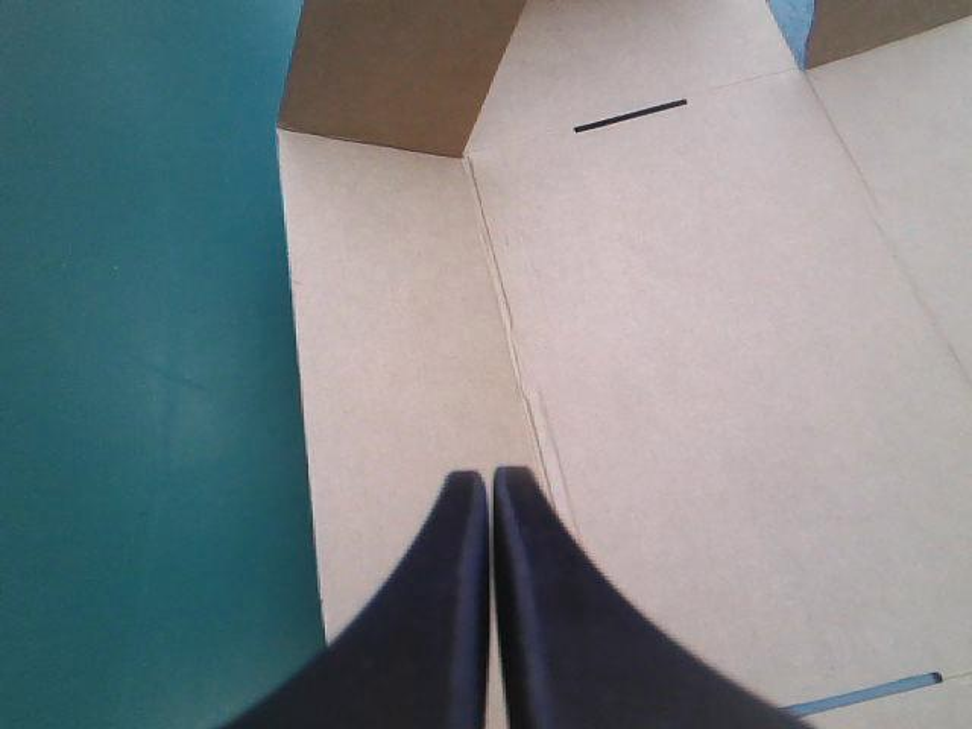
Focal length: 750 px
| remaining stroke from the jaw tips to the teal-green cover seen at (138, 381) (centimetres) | 23.9 |
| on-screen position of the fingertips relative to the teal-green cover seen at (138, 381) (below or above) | below |
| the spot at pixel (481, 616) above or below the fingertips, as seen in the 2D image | below |
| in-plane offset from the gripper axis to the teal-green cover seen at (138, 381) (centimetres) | left by 16.7 / down by 8.5 |
